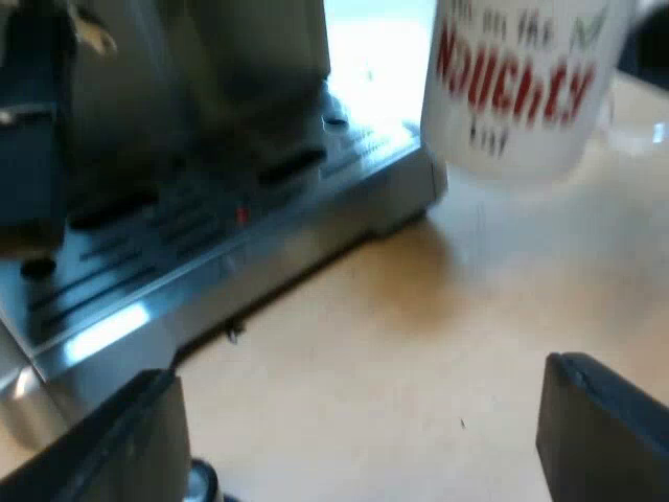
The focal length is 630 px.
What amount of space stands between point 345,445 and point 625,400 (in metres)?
0.258

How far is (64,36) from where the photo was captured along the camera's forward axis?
0.796ft

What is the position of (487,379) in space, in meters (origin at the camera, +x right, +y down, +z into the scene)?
(0.085, 0.066, 0.372)

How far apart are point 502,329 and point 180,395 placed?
311 millimetres

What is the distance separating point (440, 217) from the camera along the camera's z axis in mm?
475

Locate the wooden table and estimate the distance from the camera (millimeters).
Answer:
[418, 335], 393 millimeters

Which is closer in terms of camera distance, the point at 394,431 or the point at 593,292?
the point at 394,431

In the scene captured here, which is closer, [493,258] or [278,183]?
[278,183]

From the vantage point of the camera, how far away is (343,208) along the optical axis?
40.1cm

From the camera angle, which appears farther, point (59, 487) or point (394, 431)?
point (394, 431)

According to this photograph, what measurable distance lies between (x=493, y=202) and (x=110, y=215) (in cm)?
27.9

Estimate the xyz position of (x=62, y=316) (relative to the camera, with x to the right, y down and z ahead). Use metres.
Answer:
(-0.141, 0.025, 0.321)

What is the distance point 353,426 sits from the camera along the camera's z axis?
1.135 ft

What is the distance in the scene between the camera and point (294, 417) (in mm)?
348

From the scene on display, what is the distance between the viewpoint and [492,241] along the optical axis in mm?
459

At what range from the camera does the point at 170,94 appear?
41.3cm

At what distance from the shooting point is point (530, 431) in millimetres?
349

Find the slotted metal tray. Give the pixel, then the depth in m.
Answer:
[189,251], 0.358 m

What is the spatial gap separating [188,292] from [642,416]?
0.282 m
